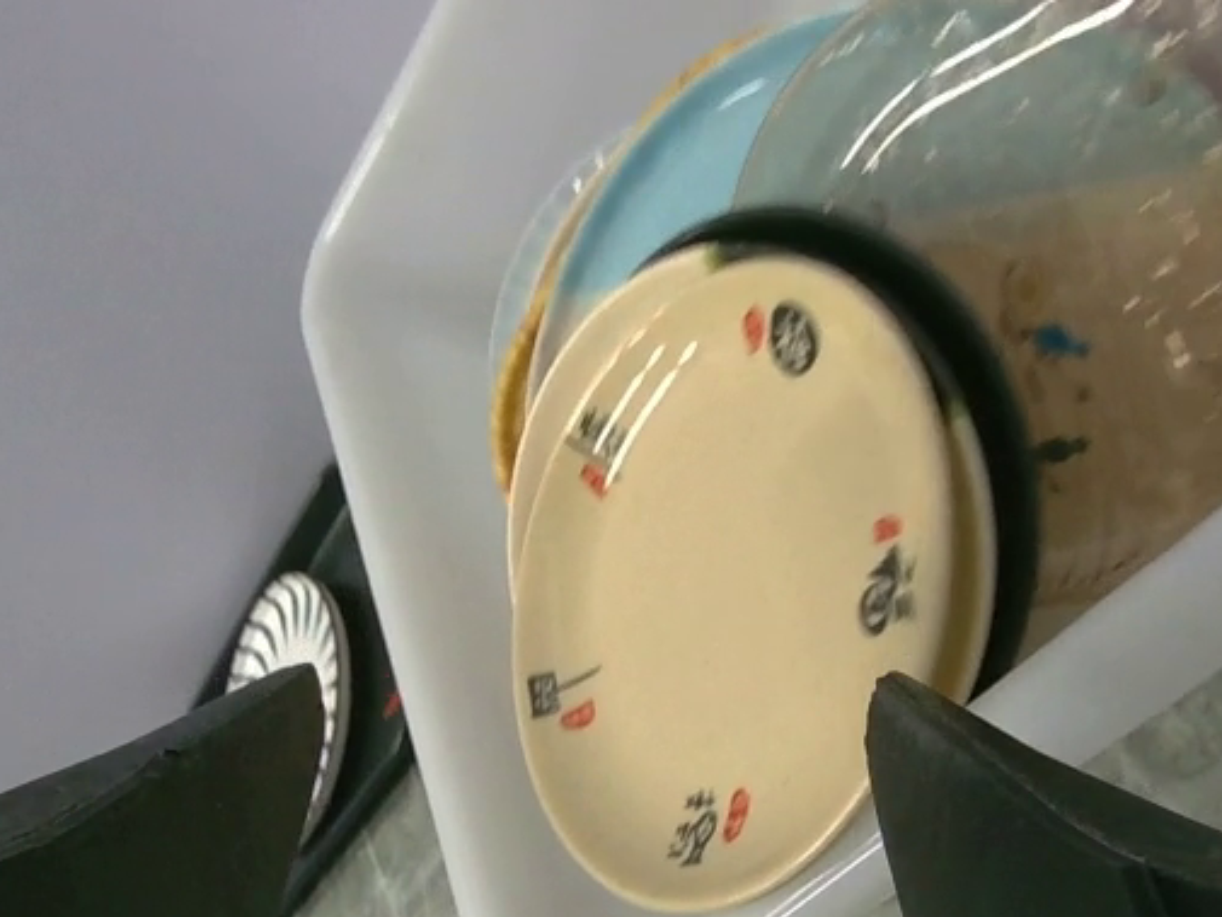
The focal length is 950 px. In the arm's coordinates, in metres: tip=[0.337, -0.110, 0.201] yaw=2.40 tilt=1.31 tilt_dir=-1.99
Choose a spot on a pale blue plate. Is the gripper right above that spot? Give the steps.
Pale blue plate: at (676, 182)
Where the gripper would land: (857, 729)
Gap right in the picture ≈ -0.058 m
Gap up in the picture ≈ 0.170 m
Picture right, in the arm's axes = (cos(yaw), sin(yaw)) = (cos(2.40), sin(2.40)) = (-0.737, 0.675)
Picture up, in the arm's axes = (-sin(yaw), cos(yaw)) = (-0.675, -0.737)
Move = gap right × picture right + gap up × picture up = -0.058 × (-0.737, 0.675) + 0.170 × (-0.675, -0.737) = (-0.072, -0.164) m
New position = tip + move = (0.337, -0.110) + (-0.072, -0.164) = (0.265, -0.274) m
Length of the move = √((-0.072)² + (-0.164)²) = 0.179 m
Lined up (within 0.02 m)? 0.179 ≥ 0.02, so no
